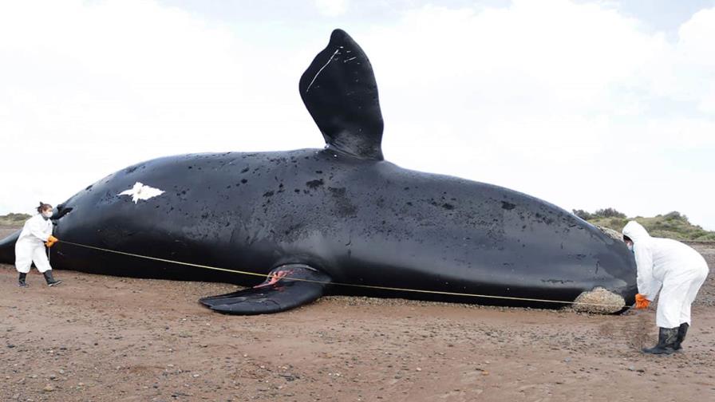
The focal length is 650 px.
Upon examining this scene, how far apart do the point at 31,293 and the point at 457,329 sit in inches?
233

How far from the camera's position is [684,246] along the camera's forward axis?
23.6ft

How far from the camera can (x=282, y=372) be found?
5293 millimetres

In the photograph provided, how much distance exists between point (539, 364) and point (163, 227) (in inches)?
260

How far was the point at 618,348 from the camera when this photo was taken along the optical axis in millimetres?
6551

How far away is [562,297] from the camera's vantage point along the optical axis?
8.64 meters

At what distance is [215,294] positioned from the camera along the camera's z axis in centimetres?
923

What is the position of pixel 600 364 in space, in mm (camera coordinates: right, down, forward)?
(2128, 1429, 5715)

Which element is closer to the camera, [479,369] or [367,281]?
[479,369]

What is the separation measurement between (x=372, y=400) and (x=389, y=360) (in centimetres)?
95

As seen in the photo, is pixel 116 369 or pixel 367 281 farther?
pixel 367 281

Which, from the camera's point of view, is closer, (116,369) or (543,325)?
(116,369)

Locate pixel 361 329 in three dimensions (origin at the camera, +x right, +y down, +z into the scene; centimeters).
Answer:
(4, 137, 697)

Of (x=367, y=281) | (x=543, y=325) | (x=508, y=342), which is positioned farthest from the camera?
(x=367, y=281)

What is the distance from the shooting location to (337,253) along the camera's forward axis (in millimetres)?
9148

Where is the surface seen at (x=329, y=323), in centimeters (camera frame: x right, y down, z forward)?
(-31, 137, 728)

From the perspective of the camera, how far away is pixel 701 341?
278 inches

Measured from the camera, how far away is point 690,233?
98.0 ft

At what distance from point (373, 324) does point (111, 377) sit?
3.06 meters

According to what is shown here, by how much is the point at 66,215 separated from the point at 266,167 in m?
3.86

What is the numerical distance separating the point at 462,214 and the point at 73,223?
6.63 m

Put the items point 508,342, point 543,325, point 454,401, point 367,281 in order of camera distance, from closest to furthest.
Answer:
point 454,401, point 508,342, point 543,325, point 367,281

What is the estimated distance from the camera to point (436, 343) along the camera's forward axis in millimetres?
6336
